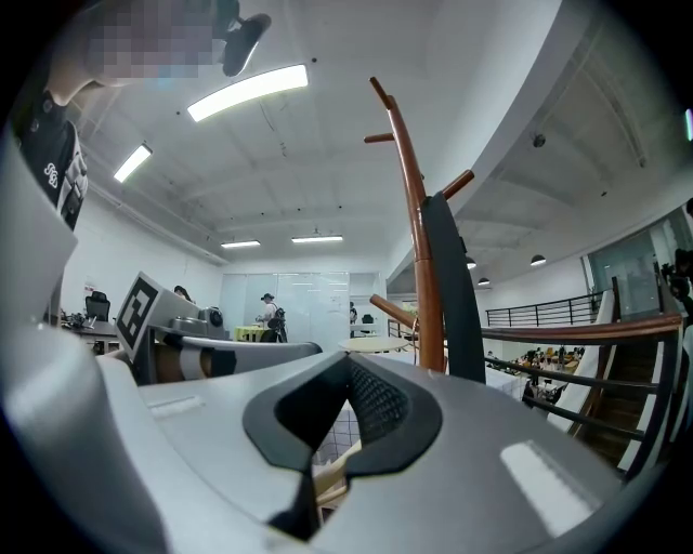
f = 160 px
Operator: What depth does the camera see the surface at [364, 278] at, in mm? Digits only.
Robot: 4672
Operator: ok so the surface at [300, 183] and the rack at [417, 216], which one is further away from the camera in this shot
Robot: surface at [300, 183]
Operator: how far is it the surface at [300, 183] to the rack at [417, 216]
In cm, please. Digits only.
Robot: 351.1
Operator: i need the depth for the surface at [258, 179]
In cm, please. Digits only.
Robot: 281.9
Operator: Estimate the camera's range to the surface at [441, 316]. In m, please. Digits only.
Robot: 0.177
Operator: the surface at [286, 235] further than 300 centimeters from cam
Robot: yes
